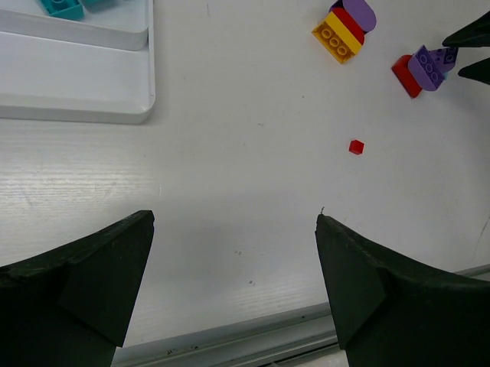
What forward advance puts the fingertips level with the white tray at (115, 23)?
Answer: 252 mm forward.
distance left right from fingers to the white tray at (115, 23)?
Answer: 134 mm to the left, approximately.
